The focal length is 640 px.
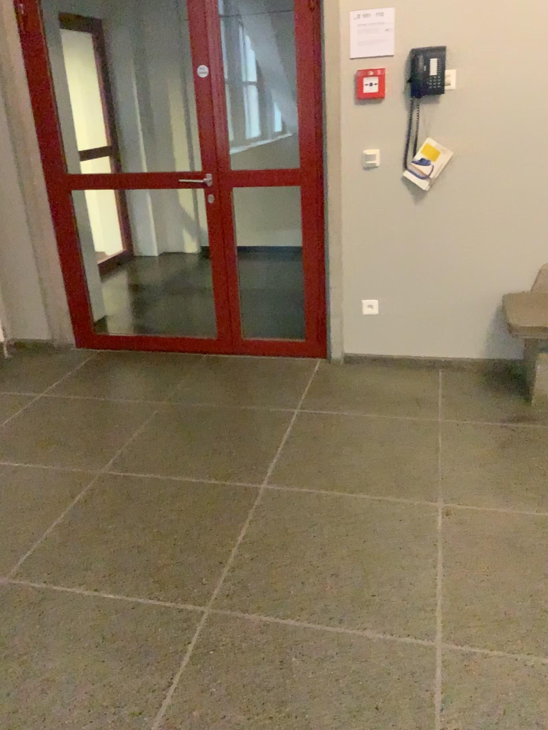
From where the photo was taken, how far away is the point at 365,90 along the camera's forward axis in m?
3.12

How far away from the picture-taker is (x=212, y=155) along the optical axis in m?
3.52

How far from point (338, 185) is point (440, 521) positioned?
73.1 inches

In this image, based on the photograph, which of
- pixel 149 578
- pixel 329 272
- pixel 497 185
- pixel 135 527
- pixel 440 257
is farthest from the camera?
pixel 329 272

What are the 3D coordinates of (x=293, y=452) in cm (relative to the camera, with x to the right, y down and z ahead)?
(9, 38, 282)

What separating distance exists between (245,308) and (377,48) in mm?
1683

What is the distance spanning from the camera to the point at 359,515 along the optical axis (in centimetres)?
239

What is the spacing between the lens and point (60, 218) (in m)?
3.87

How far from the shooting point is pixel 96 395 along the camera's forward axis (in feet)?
11.5

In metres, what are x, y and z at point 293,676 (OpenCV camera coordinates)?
(0.05, 0.84, 1.74)

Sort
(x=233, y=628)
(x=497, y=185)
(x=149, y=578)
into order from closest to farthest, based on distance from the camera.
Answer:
(x=233, y=628), (x=149, y=578), (x=497, y=185)

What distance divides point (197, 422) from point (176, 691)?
5.08 ft

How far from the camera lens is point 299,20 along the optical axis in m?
3.14

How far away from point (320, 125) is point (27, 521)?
2.35 m

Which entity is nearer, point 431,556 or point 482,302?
point 431,556

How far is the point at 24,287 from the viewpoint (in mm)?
4081

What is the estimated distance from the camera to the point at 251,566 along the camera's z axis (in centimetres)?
215

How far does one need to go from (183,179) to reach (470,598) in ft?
8.88

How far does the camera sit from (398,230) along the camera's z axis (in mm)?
3372

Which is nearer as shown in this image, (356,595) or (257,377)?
(356,595)

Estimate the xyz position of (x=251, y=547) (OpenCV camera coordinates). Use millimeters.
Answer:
(-77, 638, 2242)

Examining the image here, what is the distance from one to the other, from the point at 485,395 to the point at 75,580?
2140 millimetres

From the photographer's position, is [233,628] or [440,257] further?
[440,257]
